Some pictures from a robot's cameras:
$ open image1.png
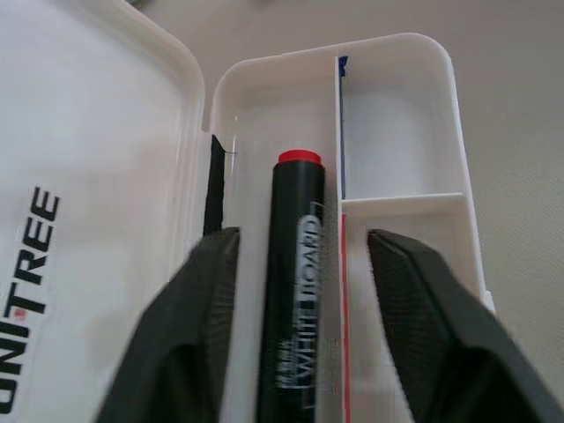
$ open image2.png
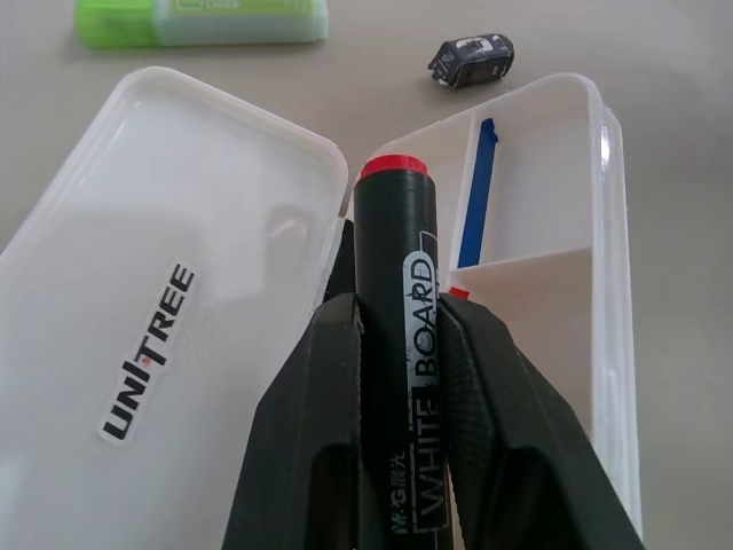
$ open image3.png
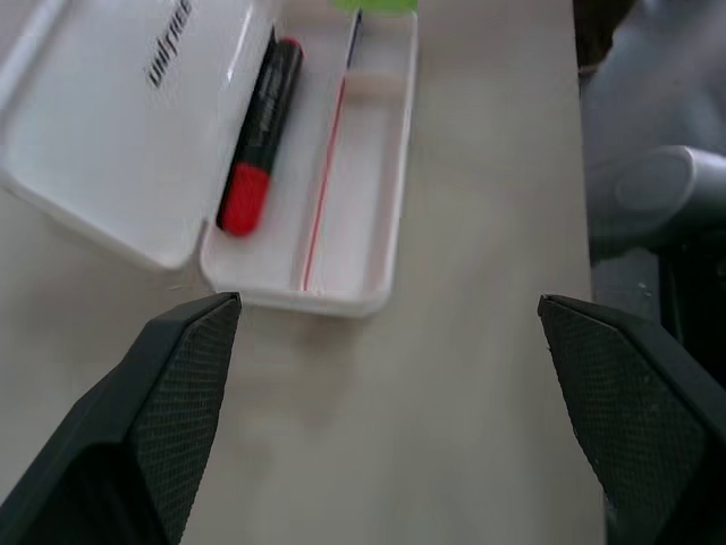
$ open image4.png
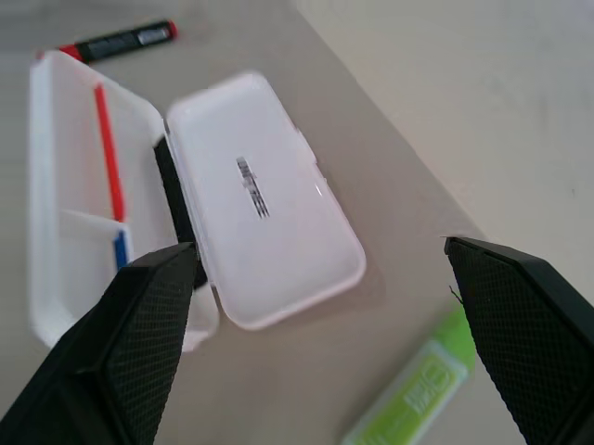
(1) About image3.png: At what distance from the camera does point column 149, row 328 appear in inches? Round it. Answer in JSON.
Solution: {"result_in": 3}
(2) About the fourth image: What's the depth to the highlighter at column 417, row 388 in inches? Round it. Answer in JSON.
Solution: {"result_in": 7}
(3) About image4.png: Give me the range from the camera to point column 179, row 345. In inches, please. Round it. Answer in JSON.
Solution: {"result_in": 3}
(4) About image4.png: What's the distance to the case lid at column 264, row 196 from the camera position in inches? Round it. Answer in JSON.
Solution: {"result_in": 9}
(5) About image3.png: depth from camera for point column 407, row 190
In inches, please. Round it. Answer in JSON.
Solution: {"result_in": 9}
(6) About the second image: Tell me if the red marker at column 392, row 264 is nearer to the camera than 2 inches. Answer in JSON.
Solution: {"result": false}
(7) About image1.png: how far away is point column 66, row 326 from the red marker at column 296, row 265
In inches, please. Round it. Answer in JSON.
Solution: {"result_in": 3}
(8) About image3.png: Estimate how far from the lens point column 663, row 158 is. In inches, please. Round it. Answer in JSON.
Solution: {"result_in": 16}
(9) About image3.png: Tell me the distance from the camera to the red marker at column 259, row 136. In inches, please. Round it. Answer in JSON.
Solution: {"result_in": 9}
